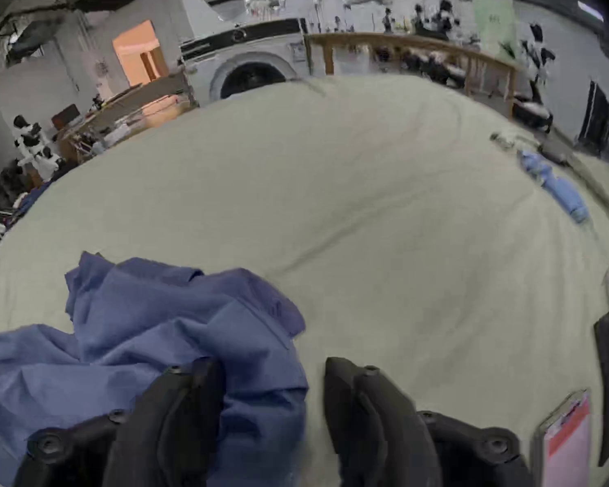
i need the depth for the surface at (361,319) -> Roughly 145 millimetres
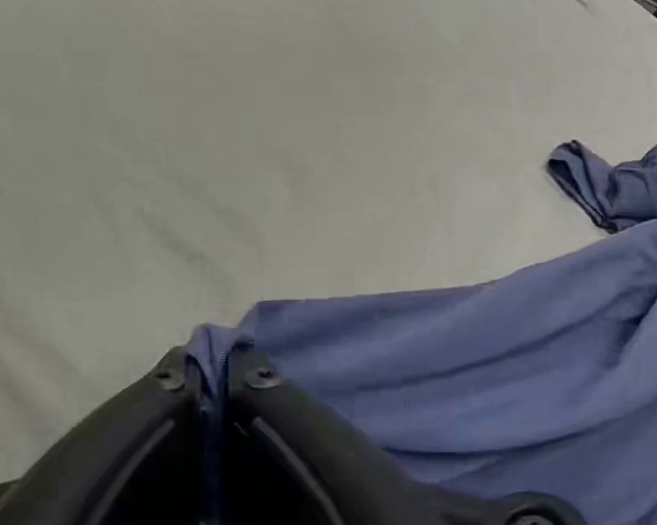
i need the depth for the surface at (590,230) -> Roughly 322 millimetres
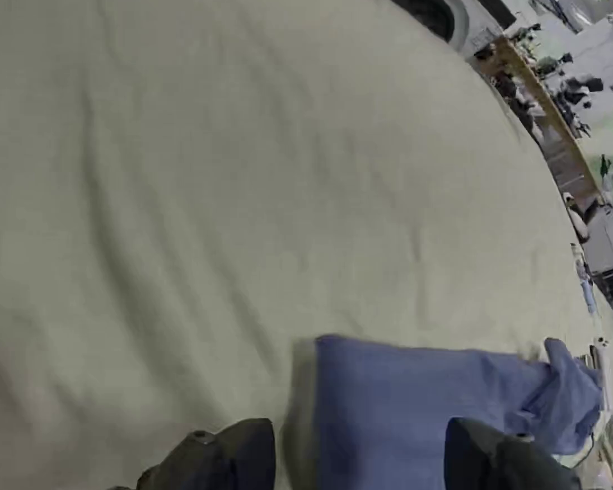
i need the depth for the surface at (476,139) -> Roughly 490 millimetres
